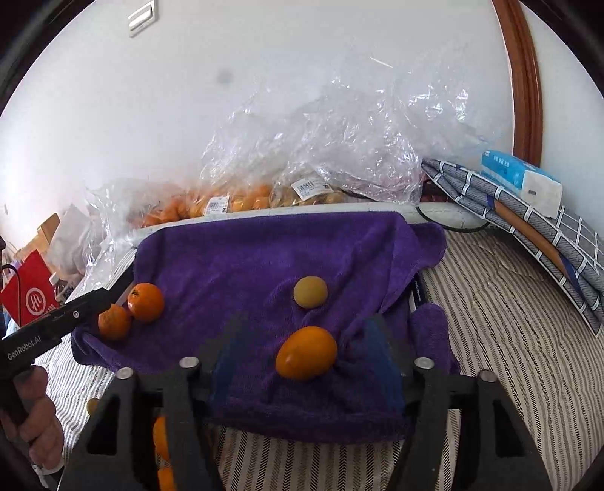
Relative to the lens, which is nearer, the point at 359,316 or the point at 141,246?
the point at 359,316

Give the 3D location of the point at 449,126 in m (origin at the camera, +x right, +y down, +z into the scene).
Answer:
(0.146, -0.133, 0.176)

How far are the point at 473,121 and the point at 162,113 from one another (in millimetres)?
538

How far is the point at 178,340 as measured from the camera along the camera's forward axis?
178 millimetres

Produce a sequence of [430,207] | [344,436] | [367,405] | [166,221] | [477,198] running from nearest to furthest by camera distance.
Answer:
[344,436] < [367,405] < [477,198] < [430,207] < [166,221]

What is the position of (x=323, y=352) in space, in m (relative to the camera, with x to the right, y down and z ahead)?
(0.010, 0.056, 0.129)

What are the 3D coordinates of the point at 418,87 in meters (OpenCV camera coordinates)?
(0.123, -0.186, 0.183)

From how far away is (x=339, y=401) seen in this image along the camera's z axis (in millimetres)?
123

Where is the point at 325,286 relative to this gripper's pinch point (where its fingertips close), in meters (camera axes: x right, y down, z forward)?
(0.015, -0.012, 0.056)

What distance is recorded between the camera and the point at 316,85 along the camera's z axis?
0.298 meters

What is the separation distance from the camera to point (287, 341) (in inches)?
5.47

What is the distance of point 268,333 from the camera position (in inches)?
6.92

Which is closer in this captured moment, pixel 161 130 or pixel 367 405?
pixel 367 405

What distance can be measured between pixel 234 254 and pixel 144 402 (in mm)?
223

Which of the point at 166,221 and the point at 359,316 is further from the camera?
the point at 166,221

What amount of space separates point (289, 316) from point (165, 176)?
1.503 ft

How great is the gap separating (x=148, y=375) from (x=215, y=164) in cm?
40.6

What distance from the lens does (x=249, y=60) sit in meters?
0.299

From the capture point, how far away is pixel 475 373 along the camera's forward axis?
0.386 ft

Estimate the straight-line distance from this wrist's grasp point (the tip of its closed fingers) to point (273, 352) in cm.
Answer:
5.4

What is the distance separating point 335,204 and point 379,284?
137 millimetres

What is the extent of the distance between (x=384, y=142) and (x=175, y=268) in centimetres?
31.5

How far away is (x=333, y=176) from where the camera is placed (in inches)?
11.37

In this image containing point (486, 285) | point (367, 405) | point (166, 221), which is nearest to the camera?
point (367, 405)

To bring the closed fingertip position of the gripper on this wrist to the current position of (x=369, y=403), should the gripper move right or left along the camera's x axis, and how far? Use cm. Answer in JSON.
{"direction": "right", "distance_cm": 3.7}

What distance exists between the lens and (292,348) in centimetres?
13.2

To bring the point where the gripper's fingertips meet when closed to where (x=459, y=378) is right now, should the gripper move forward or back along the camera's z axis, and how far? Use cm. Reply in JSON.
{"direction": "back", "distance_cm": 6.5}
